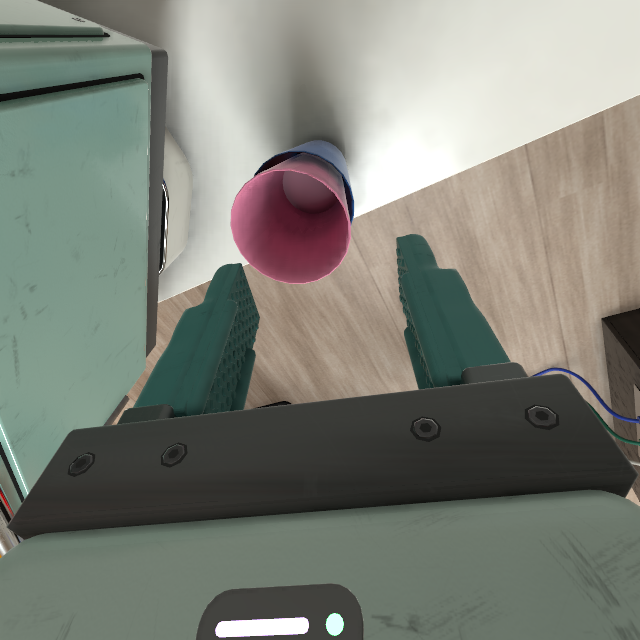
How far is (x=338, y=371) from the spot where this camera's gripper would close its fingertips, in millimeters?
1499

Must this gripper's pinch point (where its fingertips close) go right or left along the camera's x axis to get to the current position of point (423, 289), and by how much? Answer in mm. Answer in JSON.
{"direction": "right", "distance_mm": 29}

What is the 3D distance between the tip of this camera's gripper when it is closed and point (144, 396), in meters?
0.083

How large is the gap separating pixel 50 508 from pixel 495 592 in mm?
66

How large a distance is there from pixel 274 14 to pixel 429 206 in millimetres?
993

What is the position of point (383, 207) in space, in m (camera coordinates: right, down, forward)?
(0.199, -0.353, 1.168)

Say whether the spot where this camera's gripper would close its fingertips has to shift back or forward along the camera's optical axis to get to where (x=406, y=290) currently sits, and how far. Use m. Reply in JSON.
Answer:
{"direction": "back", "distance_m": 0.040}

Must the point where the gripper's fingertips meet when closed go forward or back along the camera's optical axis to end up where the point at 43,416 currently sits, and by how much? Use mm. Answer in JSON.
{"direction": "forward", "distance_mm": 43}

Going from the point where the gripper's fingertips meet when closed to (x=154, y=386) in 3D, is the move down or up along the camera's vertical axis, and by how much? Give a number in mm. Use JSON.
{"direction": "down", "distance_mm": 33}

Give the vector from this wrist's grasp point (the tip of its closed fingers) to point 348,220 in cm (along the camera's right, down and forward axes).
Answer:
(1.3, -3.5, 4.0)

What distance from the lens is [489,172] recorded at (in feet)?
3.494

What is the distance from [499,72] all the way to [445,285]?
213 mm

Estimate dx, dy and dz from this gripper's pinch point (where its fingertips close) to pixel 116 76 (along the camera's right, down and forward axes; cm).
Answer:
(-9.4, -9.4, 1.6)

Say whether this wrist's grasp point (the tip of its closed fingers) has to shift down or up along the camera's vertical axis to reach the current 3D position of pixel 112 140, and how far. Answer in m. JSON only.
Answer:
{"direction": "up", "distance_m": 0.068}

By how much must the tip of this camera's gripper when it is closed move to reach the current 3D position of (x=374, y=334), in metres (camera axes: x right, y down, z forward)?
(0.215, 0.074, 1.325)

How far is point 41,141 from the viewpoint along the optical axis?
0.135m

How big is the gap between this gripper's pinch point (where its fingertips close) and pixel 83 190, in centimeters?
11.6

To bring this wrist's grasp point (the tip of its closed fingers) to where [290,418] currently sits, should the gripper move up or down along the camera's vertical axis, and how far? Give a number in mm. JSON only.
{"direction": "down", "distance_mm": 34}

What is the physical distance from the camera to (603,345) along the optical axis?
1.361m

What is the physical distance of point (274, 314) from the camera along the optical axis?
148.7 cm
